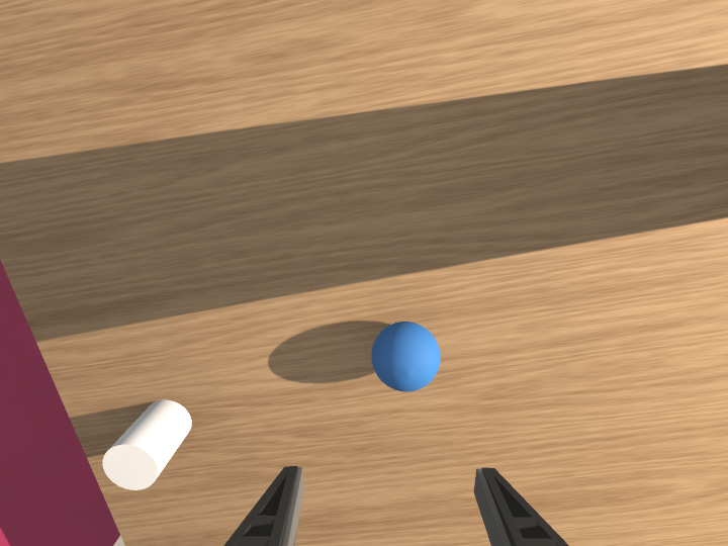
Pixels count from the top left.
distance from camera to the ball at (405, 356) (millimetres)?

About 223mm.

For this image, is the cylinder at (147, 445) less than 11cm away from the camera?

No.

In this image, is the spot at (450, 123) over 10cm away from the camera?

Yes.

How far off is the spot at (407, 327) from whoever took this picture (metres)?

About 0.234m.

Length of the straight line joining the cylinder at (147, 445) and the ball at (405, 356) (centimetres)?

About 17.1cm.

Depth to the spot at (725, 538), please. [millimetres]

About 301mm.

